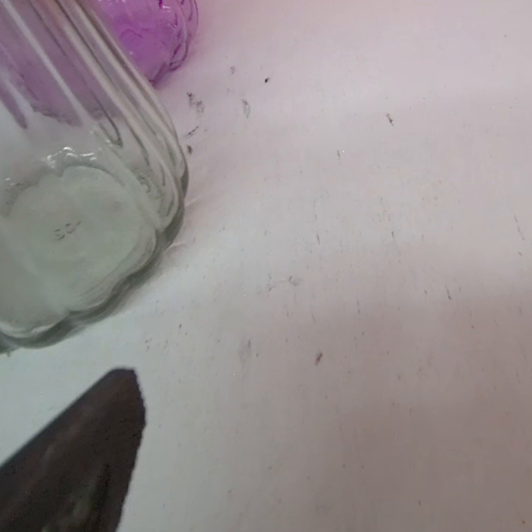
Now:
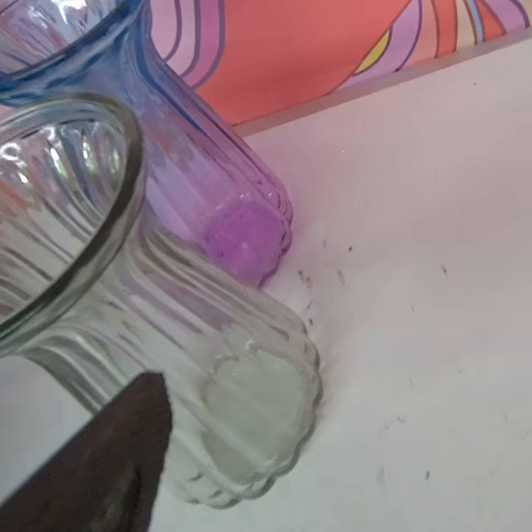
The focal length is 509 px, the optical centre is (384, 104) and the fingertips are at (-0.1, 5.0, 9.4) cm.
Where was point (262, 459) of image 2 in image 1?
[62, 296]
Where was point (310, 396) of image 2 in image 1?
[159, 222]
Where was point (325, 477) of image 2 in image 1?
[157, 340]
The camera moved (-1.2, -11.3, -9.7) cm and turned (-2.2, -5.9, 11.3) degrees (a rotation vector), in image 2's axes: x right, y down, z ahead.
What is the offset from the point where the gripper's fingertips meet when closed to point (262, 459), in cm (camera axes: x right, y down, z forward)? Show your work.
In image 1: (62, 296)
Lens distortion: small, but non-square pixels can throw off triangulation
Estimated depth: about 28.2 cm
Right of the camera: about -6.7 cm
Down from the camera: about 18.4 cm
From the fingertips = (right, down, depth) - fingertips = (-6.7, 18.4, 28.2) - (-0.1, 5.0, 9.4) = (-6.6, 13.4, 18.8) cm
Between the fingers? no
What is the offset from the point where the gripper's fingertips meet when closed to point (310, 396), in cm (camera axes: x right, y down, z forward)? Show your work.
In image 1: (159, 222)
Lens distortion: small, but non-square pixels can throw off triangulation
Estimated depth: about 30.3 cm
Right of the camera: about -4.4 cm
Down from the camera: about 16.3 cm
From the fingertips = (right, down, depth) - fingertips = (-4.4, 16.3, 30.3) - (-0.1, 5.0, 9.4) = (-4.3, 11.3, 20.9) cm
Between the fingers? no
